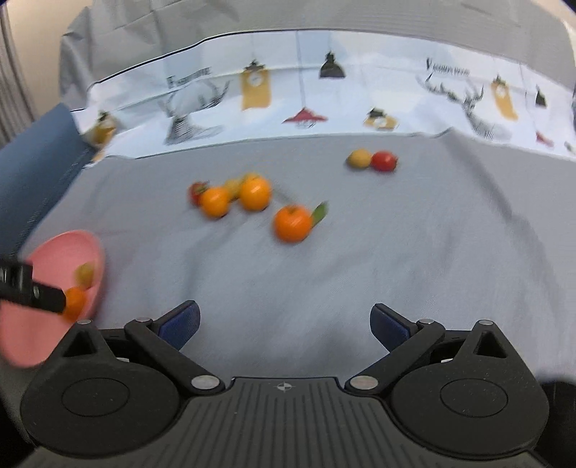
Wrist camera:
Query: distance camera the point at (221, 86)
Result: 488 mm
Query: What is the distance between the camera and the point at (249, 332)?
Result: 208 mm
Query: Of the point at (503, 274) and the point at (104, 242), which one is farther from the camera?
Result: the point at (104, 242)
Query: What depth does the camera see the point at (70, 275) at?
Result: 255 mm
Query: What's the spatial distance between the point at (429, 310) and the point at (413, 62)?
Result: 565 mm
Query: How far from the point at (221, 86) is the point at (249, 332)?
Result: 498 mm
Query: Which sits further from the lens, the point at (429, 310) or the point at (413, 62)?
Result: the point at (413, 62)
